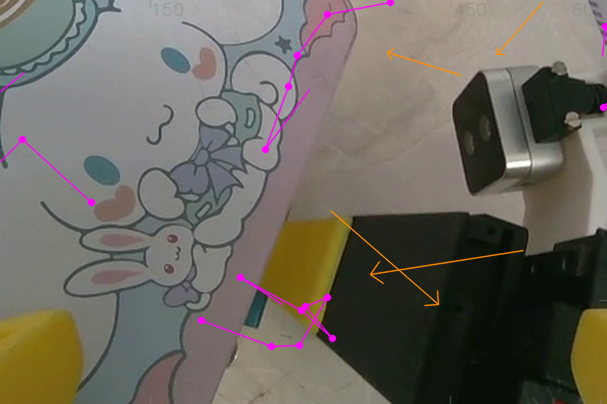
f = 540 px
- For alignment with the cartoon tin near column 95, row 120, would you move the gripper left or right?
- left
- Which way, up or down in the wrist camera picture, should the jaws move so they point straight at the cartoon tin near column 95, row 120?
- up
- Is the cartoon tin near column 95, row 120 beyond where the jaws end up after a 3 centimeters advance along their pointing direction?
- yes
